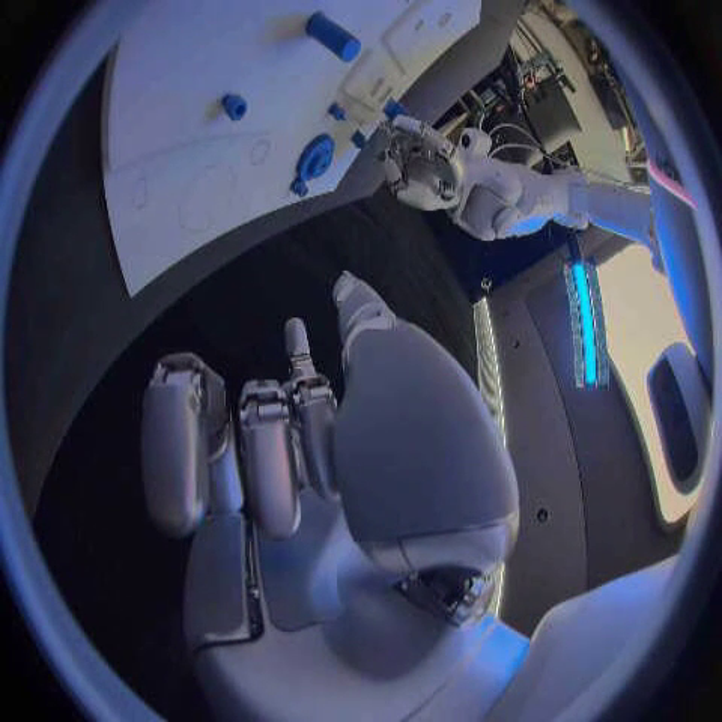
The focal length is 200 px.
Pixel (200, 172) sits 10.8 centimeters from the camera.
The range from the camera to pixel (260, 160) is 15.8 centimeters.
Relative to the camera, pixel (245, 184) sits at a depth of 16.8 centimeters.
